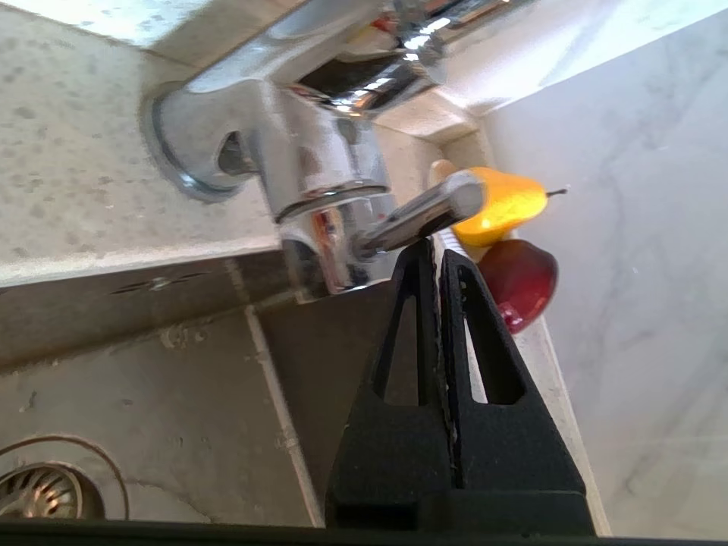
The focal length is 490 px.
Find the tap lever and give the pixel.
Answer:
(421,217)

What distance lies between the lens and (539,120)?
1.603ft

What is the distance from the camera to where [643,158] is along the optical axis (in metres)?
0.46

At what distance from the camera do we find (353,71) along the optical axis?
187 millimetres

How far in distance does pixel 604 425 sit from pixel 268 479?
0.35m

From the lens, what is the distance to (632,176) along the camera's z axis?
0.46 meters

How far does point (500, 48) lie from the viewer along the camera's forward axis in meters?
0.34

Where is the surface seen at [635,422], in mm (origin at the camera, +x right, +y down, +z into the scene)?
(277, 152, 484)

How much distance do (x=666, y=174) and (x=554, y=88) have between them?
135 mm

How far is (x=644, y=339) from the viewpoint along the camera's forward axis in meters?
0.47

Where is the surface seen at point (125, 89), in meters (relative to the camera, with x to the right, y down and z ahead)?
(-0.098, -0.076, 0.206)

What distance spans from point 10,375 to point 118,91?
0.751 feet

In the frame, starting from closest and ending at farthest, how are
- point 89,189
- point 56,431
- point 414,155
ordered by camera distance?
point 89,189 < point 56,431 < point 414,155

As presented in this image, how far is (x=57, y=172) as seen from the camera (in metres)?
0.17

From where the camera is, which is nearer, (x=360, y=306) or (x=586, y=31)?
(x=586, y=31)

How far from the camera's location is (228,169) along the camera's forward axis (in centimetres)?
21.5

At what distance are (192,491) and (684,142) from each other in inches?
21.07

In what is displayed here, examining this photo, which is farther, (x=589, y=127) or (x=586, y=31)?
(x=589, y=127)
